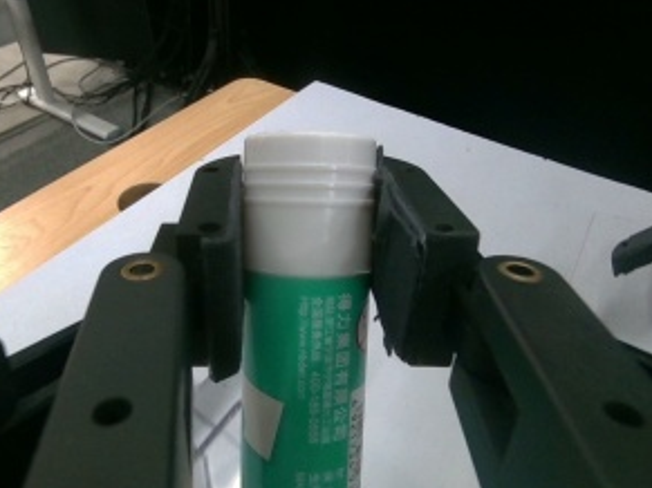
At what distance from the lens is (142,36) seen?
5.190ft

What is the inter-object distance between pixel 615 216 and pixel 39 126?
167.3 cm

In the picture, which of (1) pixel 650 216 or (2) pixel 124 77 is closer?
(1) pixel 650 216

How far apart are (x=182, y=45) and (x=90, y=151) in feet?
1.717

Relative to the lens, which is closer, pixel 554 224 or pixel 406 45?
pixel 554 224

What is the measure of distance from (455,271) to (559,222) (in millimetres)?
361

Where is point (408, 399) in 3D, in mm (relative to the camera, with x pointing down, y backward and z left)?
(85, -272, -44)

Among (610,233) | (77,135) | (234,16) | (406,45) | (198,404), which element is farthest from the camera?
(77,135)

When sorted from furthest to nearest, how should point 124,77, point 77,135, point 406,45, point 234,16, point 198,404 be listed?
point 124,77 > point 77,135 > point 234,16 > point 406,45 > point 198,404

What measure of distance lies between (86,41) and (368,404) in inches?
68.81

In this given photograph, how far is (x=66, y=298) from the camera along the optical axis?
291mm

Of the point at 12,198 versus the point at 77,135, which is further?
the point at 77,135

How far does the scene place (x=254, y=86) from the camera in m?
0.574

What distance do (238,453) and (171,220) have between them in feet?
0.603

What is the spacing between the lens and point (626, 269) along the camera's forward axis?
1.015 ft

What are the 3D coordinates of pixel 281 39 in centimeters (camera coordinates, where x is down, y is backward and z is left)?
(-54.6, -128.7, 12.2)

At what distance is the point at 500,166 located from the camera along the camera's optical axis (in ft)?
1.499

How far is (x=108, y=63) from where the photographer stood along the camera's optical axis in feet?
6.205

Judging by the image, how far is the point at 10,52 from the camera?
1907 millimetres

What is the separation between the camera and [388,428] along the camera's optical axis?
0.258 metres

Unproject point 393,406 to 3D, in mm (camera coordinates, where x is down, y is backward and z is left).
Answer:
(88, -268, -35)

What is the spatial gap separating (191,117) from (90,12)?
133.1 cm

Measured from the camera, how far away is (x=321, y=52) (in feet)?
3.314
